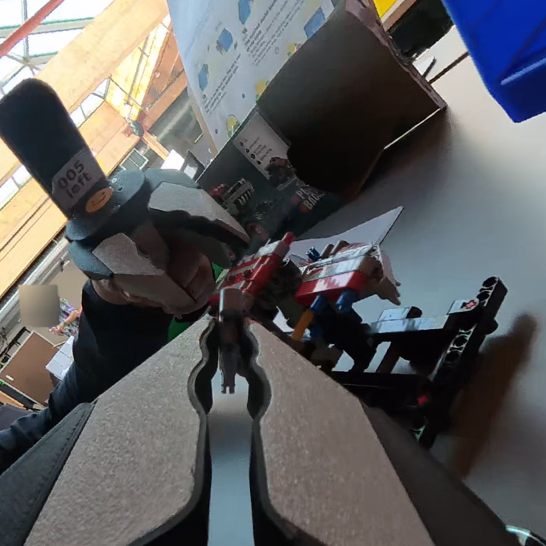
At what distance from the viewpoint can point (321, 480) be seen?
73mm

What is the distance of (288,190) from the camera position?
54.0 centimetres

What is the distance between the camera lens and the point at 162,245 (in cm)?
33.5

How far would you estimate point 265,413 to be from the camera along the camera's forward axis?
0.090 m

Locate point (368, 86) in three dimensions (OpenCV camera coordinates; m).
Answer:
(0.087, -0.170, 0.489)

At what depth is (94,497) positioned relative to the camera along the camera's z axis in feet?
0.212

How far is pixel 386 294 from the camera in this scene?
0.588 ft

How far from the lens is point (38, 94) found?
0.940ft

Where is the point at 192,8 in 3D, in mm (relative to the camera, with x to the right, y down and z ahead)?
(-135, -390, 769)

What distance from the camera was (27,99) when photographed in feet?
0.932

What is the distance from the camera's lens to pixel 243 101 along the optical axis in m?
0.698

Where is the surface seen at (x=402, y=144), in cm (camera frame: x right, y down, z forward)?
(13.0, -12.3, 51.4)
